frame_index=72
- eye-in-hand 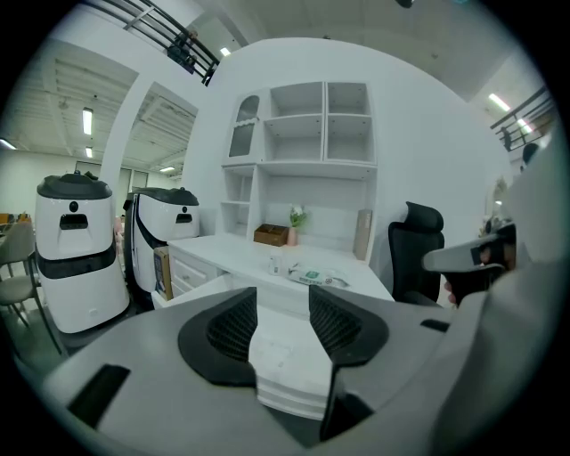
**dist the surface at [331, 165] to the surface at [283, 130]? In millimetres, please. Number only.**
482

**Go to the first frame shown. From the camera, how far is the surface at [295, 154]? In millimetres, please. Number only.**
936

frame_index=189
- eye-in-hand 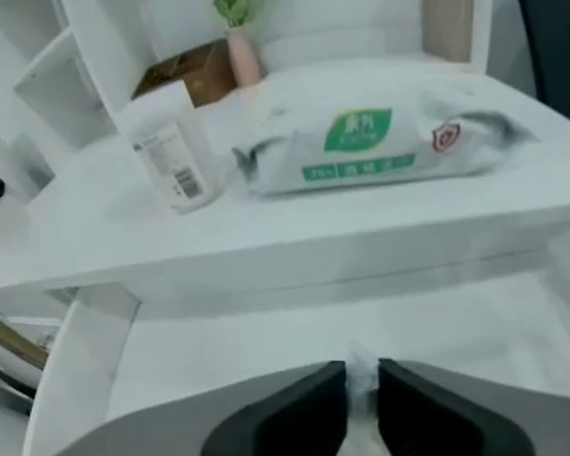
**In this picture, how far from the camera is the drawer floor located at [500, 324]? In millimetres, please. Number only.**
164

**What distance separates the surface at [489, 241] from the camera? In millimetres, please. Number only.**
197

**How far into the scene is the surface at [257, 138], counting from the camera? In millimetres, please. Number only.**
147

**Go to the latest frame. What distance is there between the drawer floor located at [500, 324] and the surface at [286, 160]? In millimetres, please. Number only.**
232

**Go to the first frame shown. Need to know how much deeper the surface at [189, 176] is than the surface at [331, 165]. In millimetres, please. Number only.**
696

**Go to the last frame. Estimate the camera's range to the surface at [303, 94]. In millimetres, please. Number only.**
374

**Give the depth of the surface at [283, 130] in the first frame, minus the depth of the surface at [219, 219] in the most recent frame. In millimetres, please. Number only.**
669

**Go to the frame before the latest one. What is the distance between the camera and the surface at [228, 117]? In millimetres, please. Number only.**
1139

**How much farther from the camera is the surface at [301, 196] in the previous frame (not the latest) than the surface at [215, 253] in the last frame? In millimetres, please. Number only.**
783

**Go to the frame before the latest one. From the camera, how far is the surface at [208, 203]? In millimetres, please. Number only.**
1256

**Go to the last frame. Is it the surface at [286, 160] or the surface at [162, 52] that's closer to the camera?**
surface at [286, 160]

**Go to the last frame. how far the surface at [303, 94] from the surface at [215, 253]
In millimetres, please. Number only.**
317

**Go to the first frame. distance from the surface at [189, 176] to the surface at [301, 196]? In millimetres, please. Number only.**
1373

